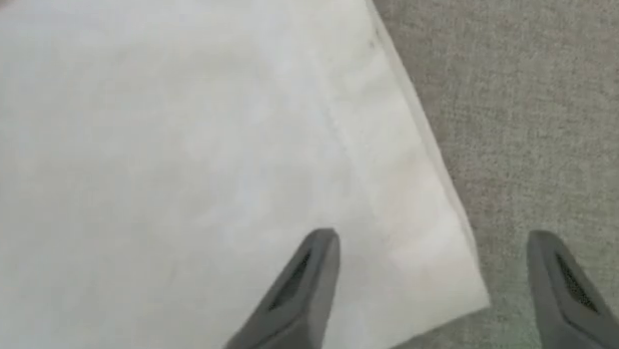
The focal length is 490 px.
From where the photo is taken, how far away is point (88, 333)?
0.368 ft

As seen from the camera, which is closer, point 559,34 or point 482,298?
point 482,298

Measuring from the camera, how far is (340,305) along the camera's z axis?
0.11 meters

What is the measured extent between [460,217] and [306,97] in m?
0.05

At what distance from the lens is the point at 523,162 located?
0.12 meters

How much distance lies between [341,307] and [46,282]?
0.196ft

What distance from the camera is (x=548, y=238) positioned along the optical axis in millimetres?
92

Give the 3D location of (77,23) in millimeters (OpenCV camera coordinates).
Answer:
(-52, -34, 128)

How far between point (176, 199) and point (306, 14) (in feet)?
0.17

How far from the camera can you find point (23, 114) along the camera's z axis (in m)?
0.12

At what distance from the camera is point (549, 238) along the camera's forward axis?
9.2cm

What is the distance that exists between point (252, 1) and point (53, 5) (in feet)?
0.15

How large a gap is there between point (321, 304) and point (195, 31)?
72mm

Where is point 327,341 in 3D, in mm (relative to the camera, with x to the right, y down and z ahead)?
(4, 37, 110)

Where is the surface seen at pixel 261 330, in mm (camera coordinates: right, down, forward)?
(-7, 25, 83)

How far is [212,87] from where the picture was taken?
4.82 inches

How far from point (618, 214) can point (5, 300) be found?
0.14 m

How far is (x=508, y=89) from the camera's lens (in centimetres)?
12.5

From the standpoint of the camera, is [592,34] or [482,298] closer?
[482,298]

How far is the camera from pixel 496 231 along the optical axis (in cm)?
11.5
